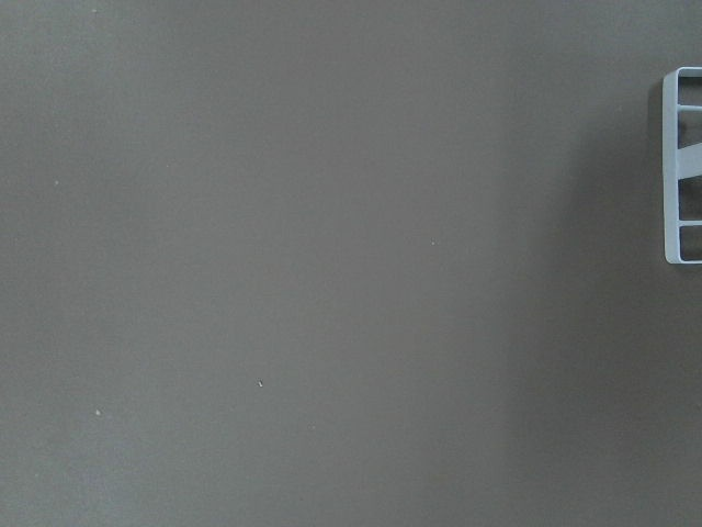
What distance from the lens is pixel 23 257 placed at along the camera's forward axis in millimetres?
338

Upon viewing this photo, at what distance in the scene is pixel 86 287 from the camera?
0.340m

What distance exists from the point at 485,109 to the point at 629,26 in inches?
4.60

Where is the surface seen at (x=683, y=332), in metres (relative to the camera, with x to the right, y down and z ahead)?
(0.233, 0.046, 0.355)

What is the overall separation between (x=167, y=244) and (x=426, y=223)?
0.175 metres

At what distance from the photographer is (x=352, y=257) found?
1.136 ft

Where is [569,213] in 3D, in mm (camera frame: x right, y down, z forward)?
(151, -36, 351)

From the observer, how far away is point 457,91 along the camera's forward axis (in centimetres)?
34.8

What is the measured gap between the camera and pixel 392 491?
1.141 ft

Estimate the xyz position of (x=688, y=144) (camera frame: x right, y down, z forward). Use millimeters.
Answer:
(235, -85, 354)

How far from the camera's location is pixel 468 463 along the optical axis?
13.77 inches

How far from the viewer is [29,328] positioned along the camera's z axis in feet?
1.110

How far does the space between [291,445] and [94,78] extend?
0.279 meters

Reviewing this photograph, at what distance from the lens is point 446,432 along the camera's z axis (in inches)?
13.74

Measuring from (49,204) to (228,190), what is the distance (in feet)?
0.389

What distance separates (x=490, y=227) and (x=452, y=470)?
6.63 inches

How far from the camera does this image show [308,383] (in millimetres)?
345

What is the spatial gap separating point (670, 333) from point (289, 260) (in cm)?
27.0
